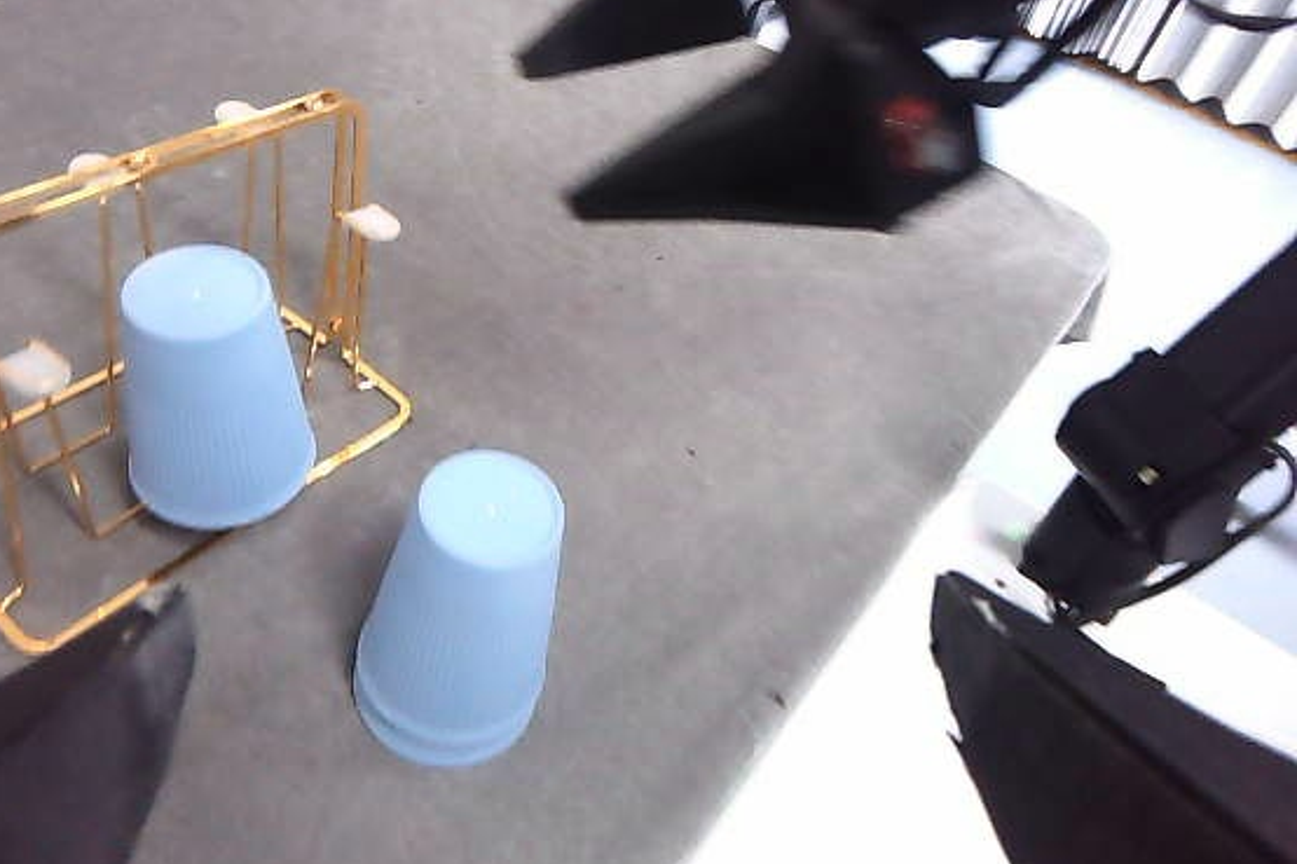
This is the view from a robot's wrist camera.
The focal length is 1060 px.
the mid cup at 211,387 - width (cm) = 7.1
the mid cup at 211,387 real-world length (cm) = 13.0
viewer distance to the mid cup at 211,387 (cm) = 42.9
